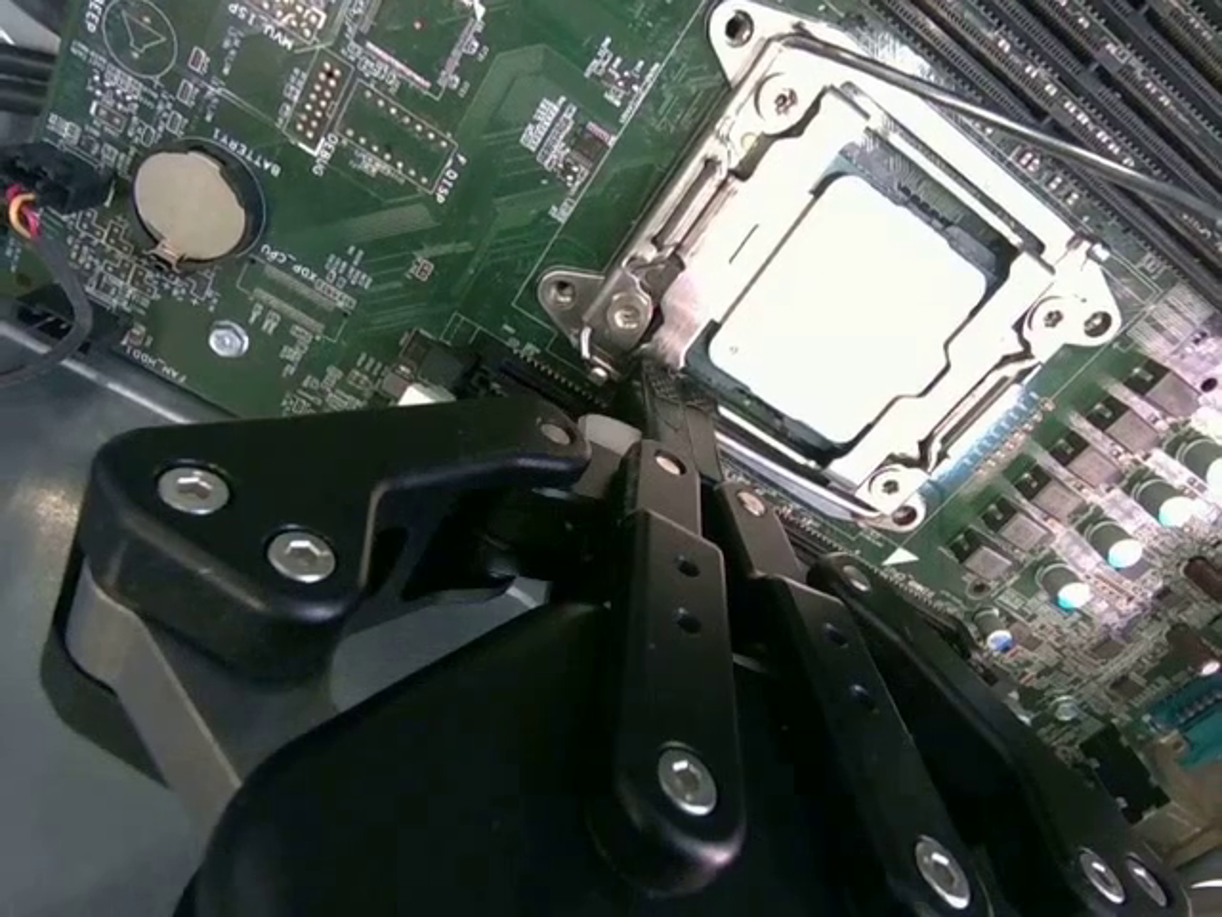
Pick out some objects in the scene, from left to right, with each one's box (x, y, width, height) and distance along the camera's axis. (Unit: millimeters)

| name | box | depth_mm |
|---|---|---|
| green motherboard | [42, 0, 1180, 757] | 139 |
| black memory slot | [869, 0, 353, 300] | 130 |
| cylindrical capacitor | [974, 608, 40, 47] | 182 |
| black memory slot | [1031, 0, 191, 199] | 131 |
| cylindrical capacitor | [1039, 564, 53, 47] | 176 |
| cylindrical capacitor | [1086, 522, 58, 47] | 170 |
| cylindrical capacitor | [1132, 480, 67, 47] | 164 |
| cylindrical capacitor | [1167, 623, 55, 53] | 188 |
| cylindrical capacitor | [1176, 439, 46, 54] | 162 |
| cylindrical capacitor | [1182, 556, 40, 46] | 179 |

